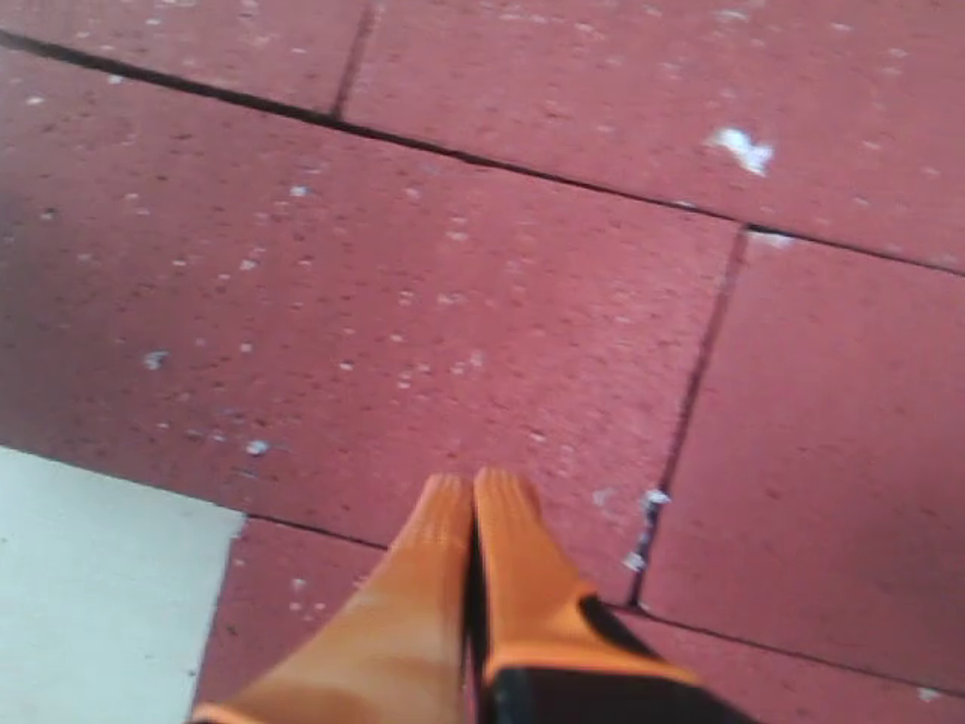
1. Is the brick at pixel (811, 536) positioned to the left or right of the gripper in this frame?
Right
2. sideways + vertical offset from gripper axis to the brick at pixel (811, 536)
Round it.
0.10 meters to the right; 0.06 meters down
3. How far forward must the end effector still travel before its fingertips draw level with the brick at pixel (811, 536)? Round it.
0.08 meters
